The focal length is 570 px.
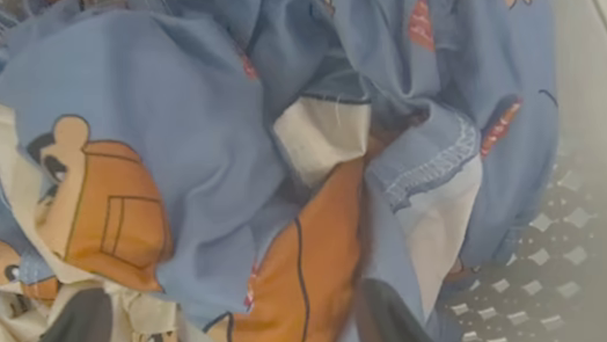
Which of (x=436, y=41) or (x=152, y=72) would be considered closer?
(x=152, y=72)

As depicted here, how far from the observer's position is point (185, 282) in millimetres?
116

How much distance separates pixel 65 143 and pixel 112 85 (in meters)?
0.017

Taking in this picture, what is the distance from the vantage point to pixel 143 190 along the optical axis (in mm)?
119

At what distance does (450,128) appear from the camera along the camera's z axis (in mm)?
173

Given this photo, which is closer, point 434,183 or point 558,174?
point 434,183

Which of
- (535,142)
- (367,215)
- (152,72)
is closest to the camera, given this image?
(152,72)

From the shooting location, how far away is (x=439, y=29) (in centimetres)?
17.9

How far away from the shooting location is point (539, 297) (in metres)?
0.209

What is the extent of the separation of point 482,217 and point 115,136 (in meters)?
0.132

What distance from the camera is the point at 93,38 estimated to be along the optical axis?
13.3 cm

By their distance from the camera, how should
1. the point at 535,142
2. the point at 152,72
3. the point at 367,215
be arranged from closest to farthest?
the point at 152,72 < the point at 367,215 < the point at 535,142

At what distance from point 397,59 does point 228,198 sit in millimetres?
69

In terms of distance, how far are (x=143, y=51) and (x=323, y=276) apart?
71mm

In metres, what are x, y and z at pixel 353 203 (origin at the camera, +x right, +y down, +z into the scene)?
(0.013, 0.009, 0.160)

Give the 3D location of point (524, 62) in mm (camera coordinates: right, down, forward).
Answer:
(67, -33, 188)

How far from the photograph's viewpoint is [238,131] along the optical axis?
145 mm

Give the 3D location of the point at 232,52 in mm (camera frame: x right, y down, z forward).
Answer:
(-21, -32, 161)

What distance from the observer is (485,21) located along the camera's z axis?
7.07 inches

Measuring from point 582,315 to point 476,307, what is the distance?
4.2 centimetres

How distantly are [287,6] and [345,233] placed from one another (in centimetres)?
7.1

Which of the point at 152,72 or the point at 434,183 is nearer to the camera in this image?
the point at 152,72

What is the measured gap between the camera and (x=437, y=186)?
0.173 metres
